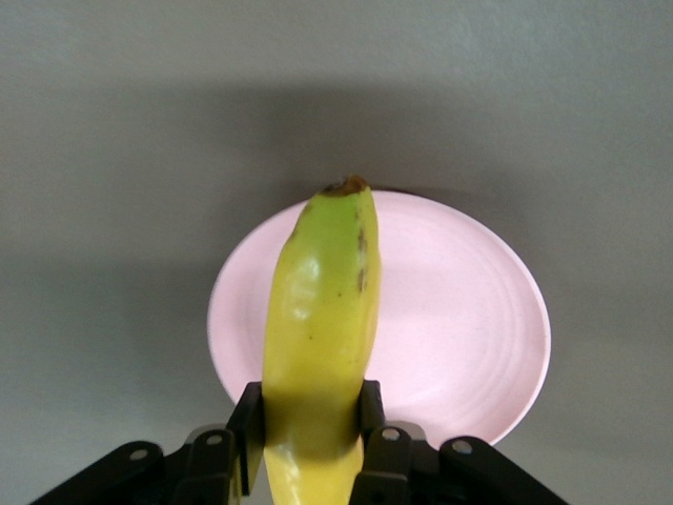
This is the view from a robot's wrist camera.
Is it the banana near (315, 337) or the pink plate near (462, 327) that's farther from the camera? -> The pink plate
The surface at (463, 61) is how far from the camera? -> 19.5 cm
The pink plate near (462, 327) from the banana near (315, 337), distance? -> 14.2 cm
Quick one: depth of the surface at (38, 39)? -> 21.5 cm
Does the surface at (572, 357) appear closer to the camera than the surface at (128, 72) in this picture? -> No
